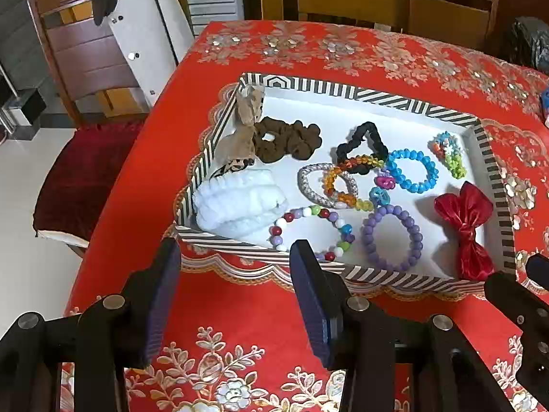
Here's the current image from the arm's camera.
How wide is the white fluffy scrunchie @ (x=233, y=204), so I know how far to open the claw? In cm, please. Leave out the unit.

7.6

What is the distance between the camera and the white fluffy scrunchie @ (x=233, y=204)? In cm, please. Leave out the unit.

24.4

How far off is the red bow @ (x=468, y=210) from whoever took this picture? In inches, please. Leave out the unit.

9.1

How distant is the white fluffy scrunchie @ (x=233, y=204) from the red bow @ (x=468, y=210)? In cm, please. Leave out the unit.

23.9

